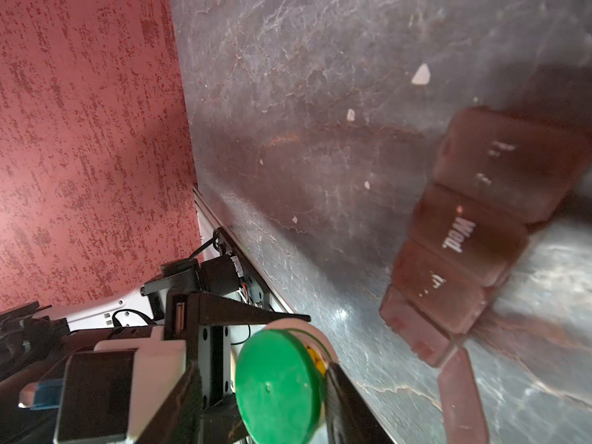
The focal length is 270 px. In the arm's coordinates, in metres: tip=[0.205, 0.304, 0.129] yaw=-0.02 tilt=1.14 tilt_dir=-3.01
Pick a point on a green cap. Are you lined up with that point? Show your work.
Green cap: at (277, 377)
Going straight down, the gripper lands at: (283, 368)
Error right in the image: about 0.000 m
Error up in the image: about -0.005 m
Image right, in the arm's axes = (cos(yaw), sin(yaw)) = (cos(-0.02), sin(-0.02)) = (1.000, -0.020)
Image up, in the arm's axes = (-sin(yaw), cos(yaw)) = (0.020, 1.000)
Move = error right * image right + error up * image up = 0.000 * (1.000, -0.020) + (-0.005) * (0.020, 1.000) = (0.000, -0.005) m
Target = tip + move = (0.205, 0.304) + (0.000, -0.005) = (0.205, 0.299) m
Distance to move = sqrt(0.000^2 + (-0.005)^2) = 0.005 m
Lined up (within 0.02 m)? 0.005 < 0.02, so yes
